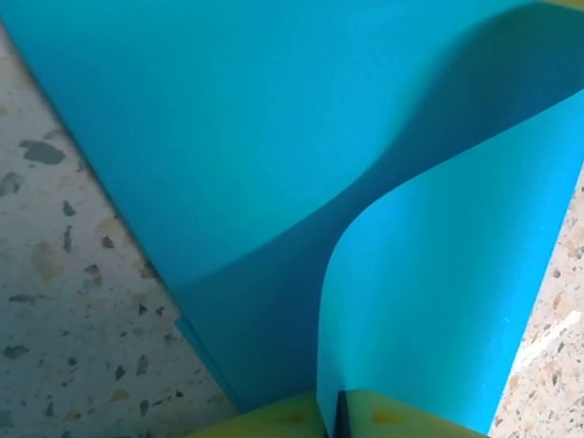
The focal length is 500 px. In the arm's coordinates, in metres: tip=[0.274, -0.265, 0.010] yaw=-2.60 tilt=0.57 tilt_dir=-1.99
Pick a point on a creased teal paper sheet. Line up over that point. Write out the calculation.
Creased teal paper sheet: at (289, 98)
Where the gripper would land: (334, 409)
Offset right in the image ≈ -0.009 m
Offset up in the image ≈ 0.057 m
Image right, in the arm's axes = (cos(yaw), sin(yaw)) = (cos(-2.60), sin(-2.60)) = (-0.857, -0.516)
Image up, in the arm's axes = (-sin(yaw), cos(yaw)) = (0.516, -0.857)
Move = offset right * image right + offset up * image up = -0.009 * (-0.857, -0.516) + 0.057 * (0.516, -0.857) = (0.037, -0.044) m
Goal = tip + move = (0.274, -0.265) + (0.037, -0.044) = (0.311, -0.309) m
Length of the move = sqrt(0.037^2 + (-0.044)^2) = 0.057 m
Already lined up (within 0.02 m)? 0.057 >= 0.02, so no
